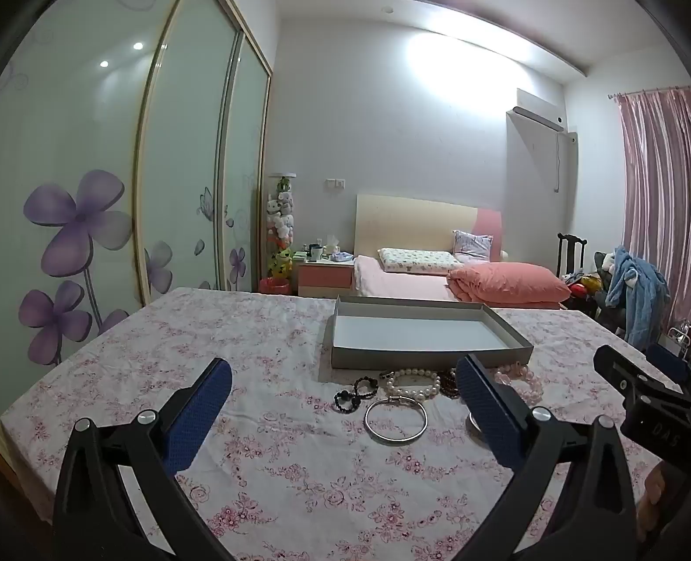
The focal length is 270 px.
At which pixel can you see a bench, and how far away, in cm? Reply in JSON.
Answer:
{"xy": [126, 373], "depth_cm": 26.3}

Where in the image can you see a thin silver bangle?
(395, 419)

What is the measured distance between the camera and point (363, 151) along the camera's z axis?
2262 mm

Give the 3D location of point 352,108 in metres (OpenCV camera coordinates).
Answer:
(0.072, -1.601, 2.144)

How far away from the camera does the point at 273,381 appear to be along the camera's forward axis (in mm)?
317

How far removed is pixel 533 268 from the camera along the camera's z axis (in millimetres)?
1392

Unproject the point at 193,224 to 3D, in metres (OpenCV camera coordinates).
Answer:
(-0.818, -0.304, 1.266)

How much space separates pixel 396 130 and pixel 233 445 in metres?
2.60

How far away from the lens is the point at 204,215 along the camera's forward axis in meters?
1.38

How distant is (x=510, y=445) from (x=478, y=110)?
3.05 meters

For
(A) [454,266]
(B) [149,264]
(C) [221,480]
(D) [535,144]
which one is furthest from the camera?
(D) [535,144]

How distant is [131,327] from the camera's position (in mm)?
382

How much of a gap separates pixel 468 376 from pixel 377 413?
0.21 meters

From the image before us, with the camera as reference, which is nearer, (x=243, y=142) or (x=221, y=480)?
(x=221, y=480)

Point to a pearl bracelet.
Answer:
(411, 382)

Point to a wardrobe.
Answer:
[82,194]

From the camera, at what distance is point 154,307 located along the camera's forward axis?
47.6 centimetres

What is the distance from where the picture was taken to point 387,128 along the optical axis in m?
2.20

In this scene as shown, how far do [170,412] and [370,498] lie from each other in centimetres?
18.8

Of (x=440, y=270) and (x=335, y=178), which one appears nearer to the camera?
(x=440, y=270)

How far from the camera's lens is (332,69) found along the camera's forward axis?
6.636ft
